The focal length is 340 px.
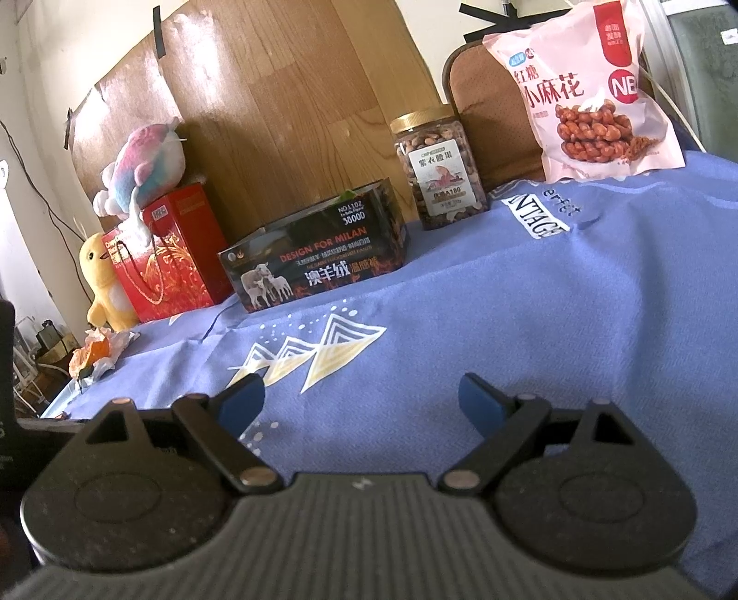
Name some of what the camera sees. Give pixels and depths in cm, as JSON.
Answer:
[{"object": "red gift bag", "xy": [171, 254], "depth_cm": 48.3}, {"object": "yellow plush duck", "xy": [104, 286], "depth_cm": 53.2}, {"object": "open black box", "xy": [318, 259], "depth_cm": 35.8}]

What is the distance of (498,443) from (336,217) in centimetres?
29.6

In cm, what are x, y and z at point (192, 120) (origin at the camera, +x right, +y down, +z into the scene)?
(-30.4, -31.7, 49.9)

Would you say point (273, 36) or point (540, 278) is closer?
point (540, 278)

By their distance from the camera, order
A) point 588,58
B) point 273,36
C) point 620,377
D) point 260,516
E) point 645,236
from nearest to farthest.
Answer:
point 260,516
point 620,377
point 645,236
point 588,58
point 273,36

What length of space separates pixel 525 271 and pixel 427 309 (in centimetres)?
8.0

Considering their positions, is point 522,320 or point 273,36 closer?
point 522,320

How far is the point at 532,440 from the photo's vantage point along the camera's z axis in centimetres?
6.9

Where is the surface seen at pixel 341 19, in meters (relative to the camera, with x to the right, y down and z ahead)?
(-0.032, -0.420, 0.391)

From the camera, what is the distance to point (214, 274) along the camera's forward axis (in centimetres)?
52.1

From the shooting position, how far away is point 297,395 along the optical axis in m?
0.220

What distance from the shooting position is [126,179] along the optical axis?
1.353 ft

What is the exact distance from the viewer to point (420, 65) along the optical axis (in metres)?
0.422

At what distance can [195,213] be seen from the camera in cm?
50.0

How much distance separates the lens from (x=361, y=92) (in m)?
0.452

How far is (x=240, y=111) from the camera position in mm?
484

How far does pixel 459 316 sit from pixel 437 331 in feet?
0.065

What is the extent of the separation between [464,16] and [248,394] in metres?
0.558
